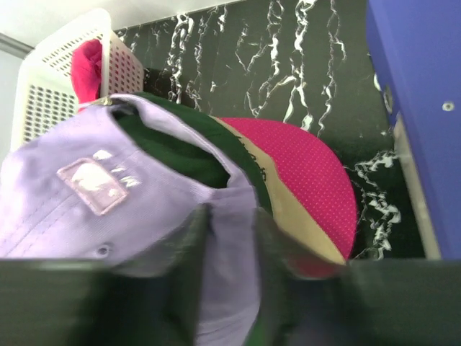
Prompt: What advance is still needed to bring the fingertips level with the magenta cap @ 302,165? In centimeters, please. Return JSON.
Response: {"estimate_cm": 5.8}

Prompt: what sideways move puts the gripper in line with the magenta cap @ 302,165? In centimeters, please. Return JSON. Use signs: + is right.
Response: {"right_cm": 5.3}

